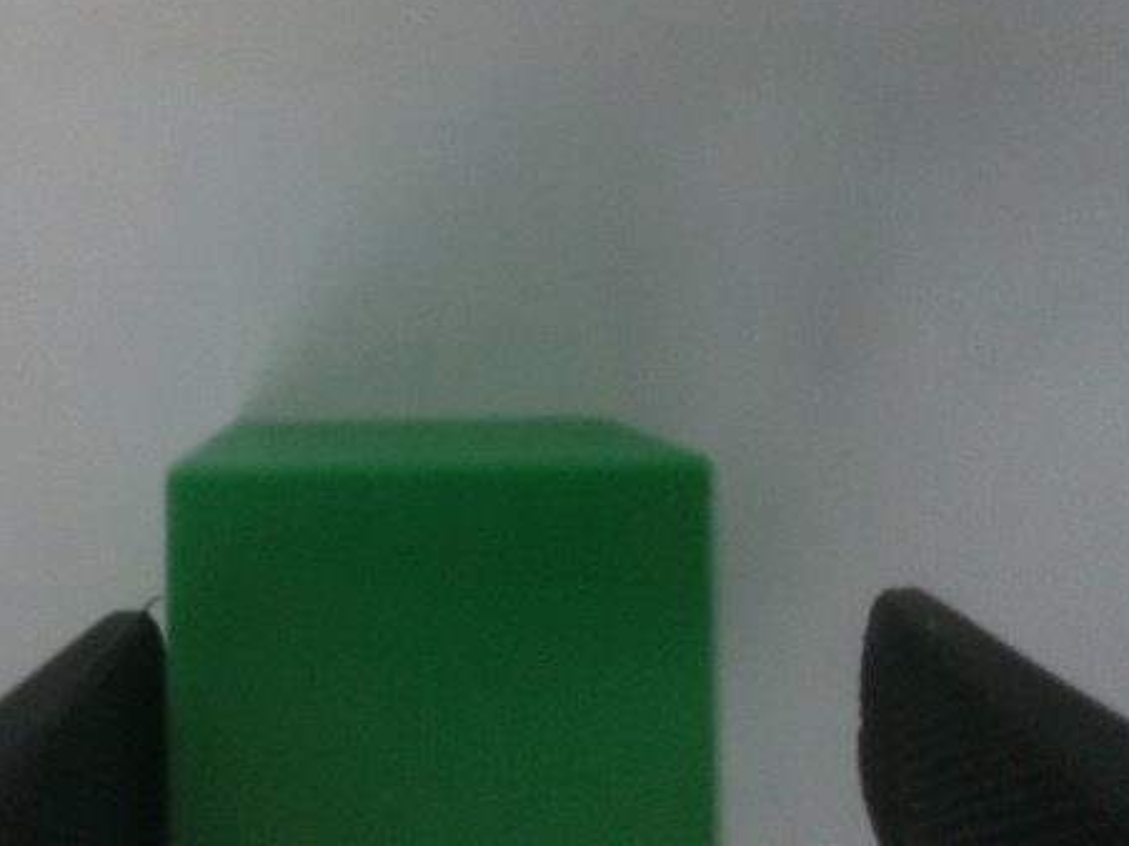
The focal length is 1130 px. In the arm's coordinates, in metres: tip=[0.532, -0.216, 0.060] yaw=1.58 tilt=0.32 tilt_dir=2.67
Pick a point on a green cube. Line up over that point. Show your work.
Green cube: at (439, 626)
Spot straight below the gripper: (515, 691)
Error right in the picture ≈ -0.008 m
Error up in the picture ≈ 0.009 m
Picture right, in the arm's axes = (cos(yaw), sin(yaw)) = (cos(1.58), sin(1.58)) = (-0.009, 1.000)
Picture up, in the arm's axes = (-sin(yaw), cos(yaw)) = (-1.000, -0.009)
Move = error right × picture right + error up × picture up = -0.008 × (-0.009, 1.000) + 0.009 × (-1.000, -0.009) = (-0.009, -0.008) m
New position = tip + move = (0.532, -0.216) + (-0.009, -0.008) = (0.523, -0.224) m
Distance to move = √((-0.009)² + (-0.008)²) = 0.012 m
Lined up already (within 0.02 m)? 0.012 < 0.02, so yes
